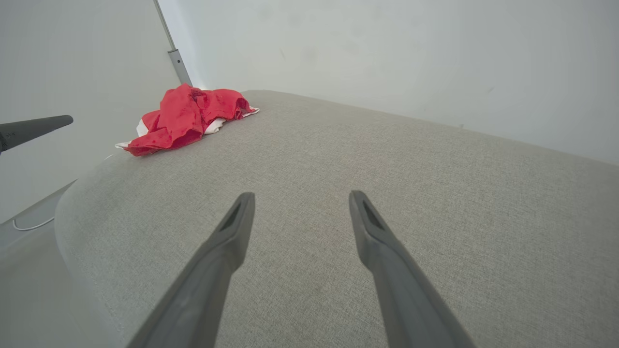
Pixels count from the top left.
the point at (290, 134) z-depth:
14 inches.
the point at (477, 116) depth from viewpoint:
20 inches.
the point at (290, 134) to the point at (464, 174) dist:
9 inches.
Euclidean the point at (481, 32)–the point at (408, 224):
18 inches.
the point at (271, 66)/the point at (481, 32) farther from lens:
The point at (271, 66).
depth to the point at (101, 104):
32 inches.
